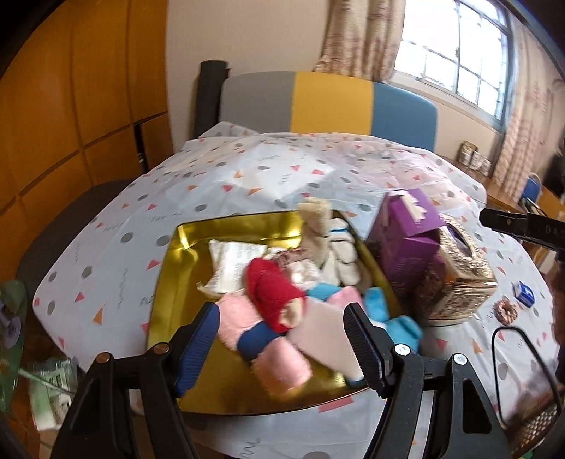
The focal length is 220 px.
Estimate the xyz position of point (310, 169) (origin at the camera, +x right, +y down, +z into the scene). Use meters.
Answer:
(0.084, -0.220, 0.590)

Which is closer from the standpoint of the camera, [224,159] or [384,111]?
[224,159]

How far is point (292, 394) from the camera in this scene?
19.0cm

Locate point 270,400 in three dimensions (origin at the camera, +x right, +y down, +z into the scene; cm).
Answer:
(-1.1, 16.0, 18.5)

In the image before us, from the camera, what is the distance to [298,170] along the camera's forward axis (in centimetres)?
58.0

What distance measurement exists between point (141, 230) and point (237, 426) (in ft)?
1.34

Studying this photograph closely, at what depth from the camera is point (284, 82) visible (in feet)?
2.72

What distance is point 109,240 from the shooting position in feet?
1.22

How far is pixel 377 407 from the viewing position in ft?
0.57

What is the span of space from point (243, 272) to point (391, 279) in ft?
0.63

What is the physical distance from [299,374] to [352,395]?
76 millimetres

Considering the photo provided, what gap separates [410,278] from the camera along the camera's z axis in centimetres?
25.1

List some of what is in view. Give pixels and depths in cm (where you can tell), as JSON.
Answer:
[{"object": "red sock", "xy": [272, 289], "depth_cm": 22.0}, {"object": "blue band", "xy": [254, 332]}, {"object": "crumpled white packet", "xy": [232, 261], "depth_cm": 28.1}, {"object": "glittery gold tissue box", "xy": [463, 275], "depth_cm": 19.4}, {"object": "gold tray", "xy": [165, 278], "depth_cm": 25.8}, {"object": "purple box", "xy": [405, 240], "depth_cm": 21.3}]

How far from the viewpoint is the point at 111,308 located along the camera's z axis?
252 millimetres

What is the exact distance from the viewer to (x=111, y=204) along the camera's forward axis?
0.50 m

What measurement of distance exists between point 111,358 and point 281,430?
18.6cm

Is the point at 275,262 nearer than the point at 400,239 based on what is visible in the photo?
No

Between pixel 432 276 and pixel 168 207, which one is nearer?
pixel 432 276
